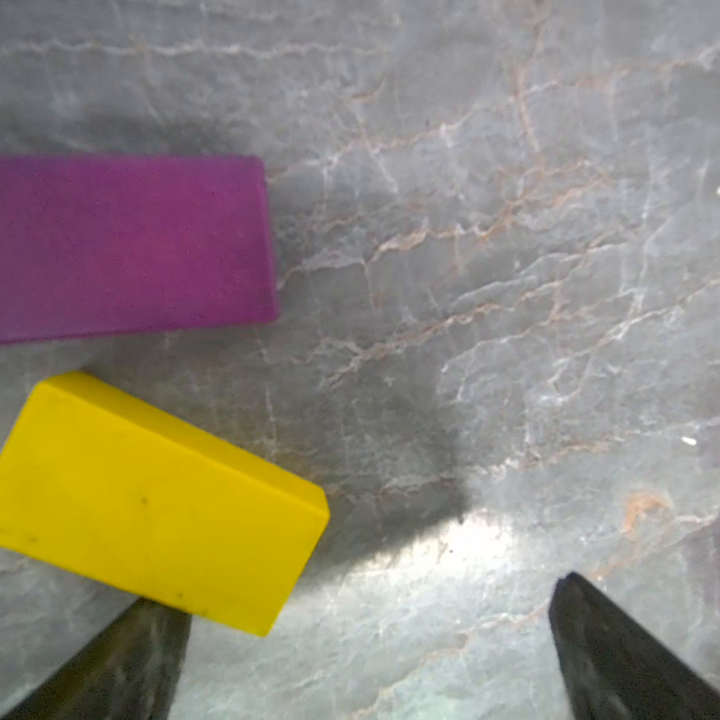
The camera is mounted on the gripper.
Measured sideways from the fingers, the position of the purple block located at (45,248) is 6 centimetres left.
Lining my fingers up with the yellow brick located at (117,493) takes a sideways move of 5 centimetres left.
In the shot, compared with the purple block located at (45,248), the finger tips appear lower.
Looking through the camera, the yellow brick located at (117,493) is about 8 centimetres away.
